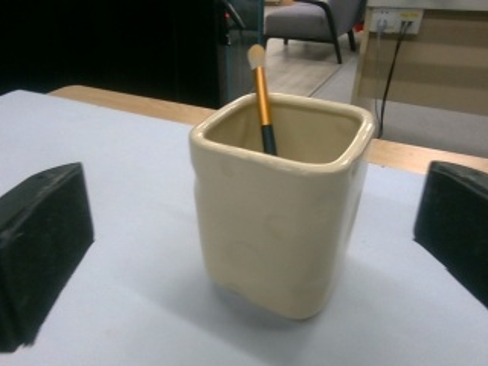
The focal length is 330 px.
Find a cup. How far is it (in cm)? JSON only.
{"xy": [281, 206], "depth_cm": 14.8}
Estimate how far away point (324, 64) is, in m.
3.00
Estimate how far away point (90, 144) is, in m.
0.40
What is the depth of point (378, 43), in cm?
131.1
